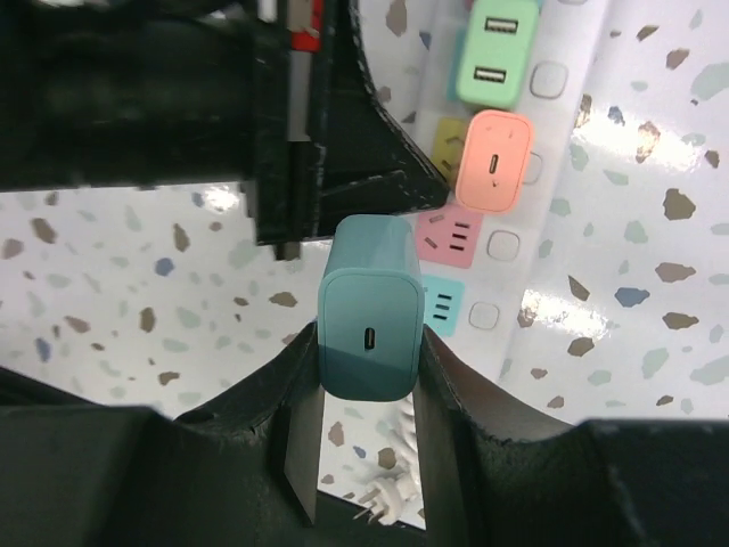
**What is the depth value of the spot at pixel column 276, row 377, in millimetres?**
Somewhere near 97 mm.

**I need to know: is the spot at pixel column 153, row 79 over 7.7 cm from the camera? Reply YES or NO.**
YES

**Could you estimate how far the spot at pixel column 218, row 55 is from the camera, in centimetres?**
About 13.6 cm.

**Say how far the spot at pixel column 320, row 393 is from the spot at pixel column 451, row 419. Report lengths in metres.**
approx 0.059 m

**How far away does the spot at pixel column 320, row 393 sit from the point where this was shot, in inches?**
I'd say 5.0 in.

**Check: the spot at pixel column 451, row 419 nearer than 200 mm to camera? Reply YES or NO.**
YES

